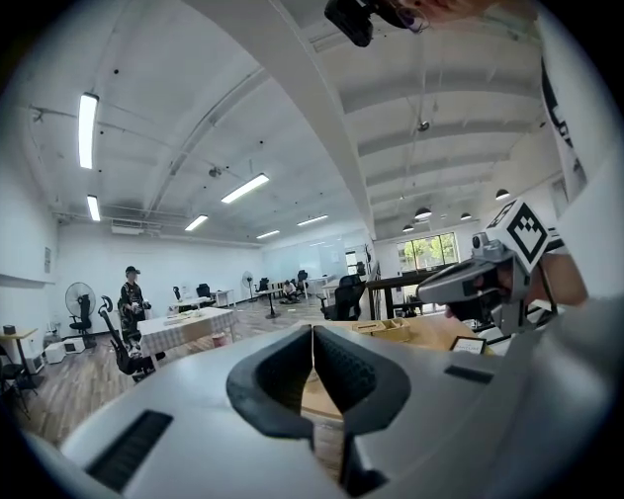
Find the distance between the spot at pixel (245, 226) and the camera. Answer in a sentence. The spot at pixel (245, 226) has a depth from the camera of 6.990 m.
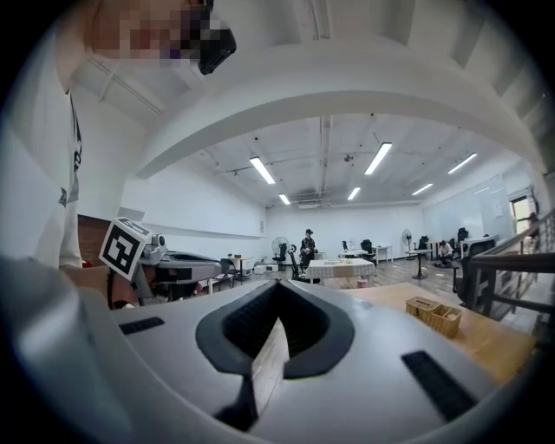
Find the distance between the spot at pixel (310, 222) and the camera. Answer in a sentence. The spot at pixel (310, 222) has a depth from the camera of 6.500 m.
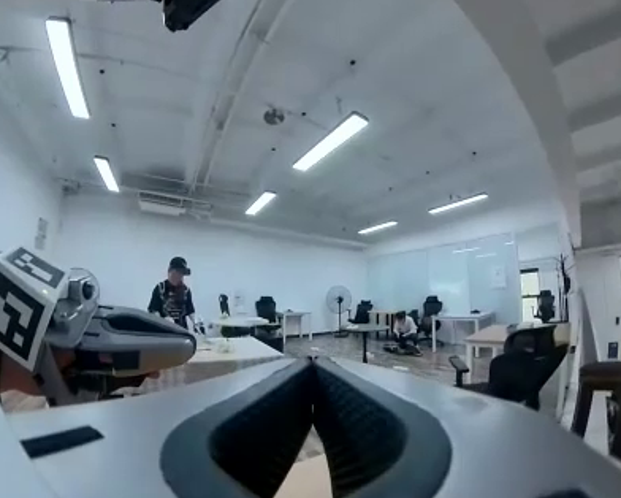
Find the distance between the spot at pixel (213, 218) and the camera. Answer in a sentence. The spot at pixel (213, 218) has a depth from the camera of 5.428 m.
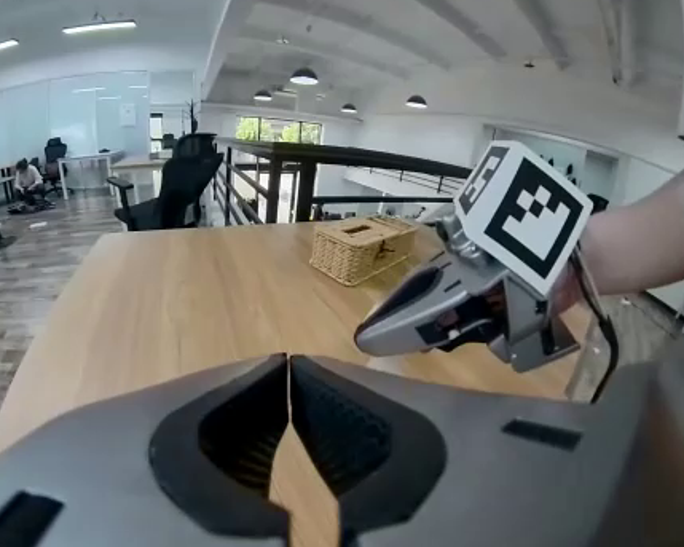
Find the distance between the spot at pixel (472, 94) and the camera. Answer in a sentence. The spot at pixel (472, 94) has a depth from the camera of 4.952 m.
